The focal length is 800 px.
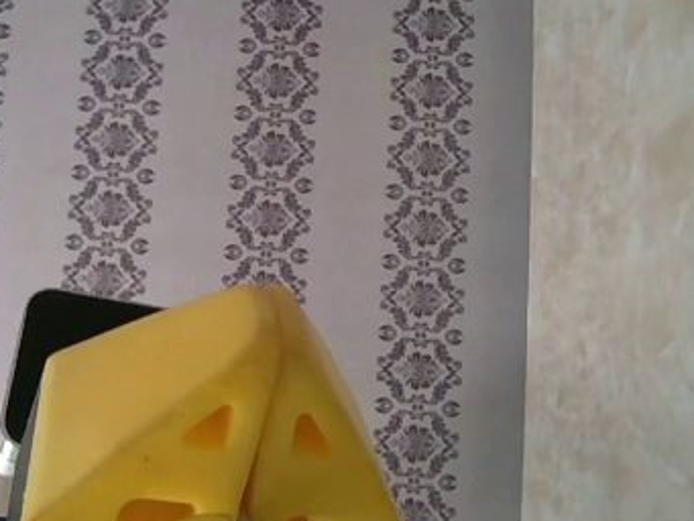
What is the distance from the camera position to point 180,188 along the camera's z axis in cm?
66.9

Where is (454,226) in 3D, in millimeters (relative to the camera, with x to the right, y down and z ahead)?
(89, -29, 688)

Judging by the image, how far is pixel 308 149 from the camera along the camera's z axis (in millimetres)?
683

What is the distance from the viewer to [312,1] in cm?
69.4

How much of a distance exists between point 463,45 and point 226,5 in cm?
20.8

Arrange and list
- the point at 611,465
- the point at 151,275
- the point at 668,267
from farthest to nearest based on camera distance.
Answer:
the point at 151,275 → the point at 611,465 → the point at 668,267

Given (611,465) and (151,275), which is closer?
(611,465)

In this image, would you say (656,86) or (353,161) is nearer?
(656,86)

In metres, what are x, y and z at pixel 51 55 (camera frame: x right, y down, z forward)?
(-0.255, -0.177, 0.666)

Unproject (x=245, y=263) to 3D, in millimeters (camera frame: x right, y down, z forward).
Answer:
(-86, 2, 669)

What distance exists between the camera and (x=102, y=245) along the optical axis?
0.66 metres

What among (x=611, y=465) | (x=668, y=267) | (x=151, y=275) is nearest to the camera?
(x=668, y=267)

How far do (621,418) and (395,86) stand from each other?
35.5 cm

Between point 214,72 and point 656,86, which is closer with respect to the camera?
point 656,86

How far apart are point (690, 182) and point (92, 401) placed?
14.03 inches

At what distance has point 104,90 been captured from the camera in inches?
26.33

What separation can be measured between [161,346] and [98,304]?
0.315ft

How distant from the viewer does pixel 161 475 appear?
0.09 meters

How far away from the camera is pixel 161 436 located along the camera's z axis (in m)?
0.09

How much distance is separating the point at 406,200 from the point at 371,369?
14.5 cm

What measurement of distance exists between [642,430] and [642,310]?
0.203 feet

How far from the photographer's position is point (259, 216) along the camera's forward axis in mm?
674

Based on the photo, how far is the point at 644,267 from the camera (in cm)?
43.5
